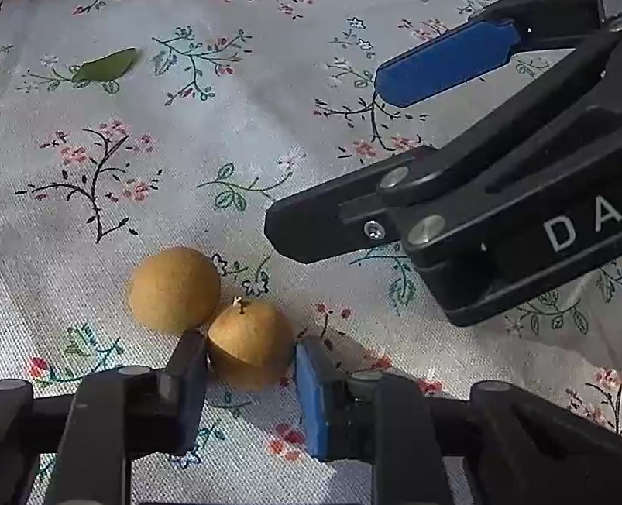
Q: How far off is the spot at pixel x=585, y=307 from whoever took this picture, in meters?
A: 0.211 meters
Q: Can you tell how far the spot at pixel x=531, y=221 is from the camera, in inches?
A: 3.3 inches
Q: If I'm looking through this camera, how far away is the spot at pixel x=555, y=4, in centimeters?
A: 15.2 centimeters
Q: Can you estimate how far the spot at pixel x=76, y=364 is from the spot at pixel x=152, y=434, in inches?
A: 2.7 inches
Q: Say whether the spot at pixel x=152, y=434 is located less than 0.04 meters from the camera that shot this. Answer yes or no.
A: no
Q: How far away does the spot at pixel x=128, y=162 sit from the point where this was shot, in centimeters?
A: 20.5 centimeters
